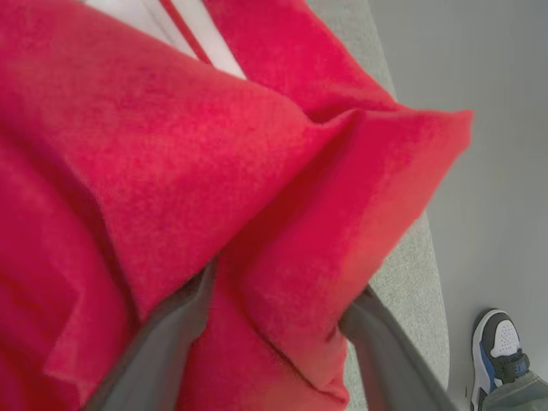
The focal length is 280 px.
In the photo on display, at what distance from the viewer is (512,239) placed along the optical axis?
1.817 feet

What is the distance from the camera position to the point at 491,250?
54.1 centimetres

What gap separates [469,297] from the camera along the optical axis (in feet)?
1.779

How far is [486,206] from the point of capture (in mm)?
528

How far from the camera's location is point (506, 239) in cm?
54.9

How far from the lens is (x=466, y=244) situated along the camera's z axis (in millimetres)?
525

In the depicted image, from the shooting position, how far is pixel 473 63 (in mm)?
488

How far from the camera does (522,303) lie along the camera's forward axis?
0.585 metres

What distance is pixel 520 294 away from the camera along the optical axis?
0.579 m
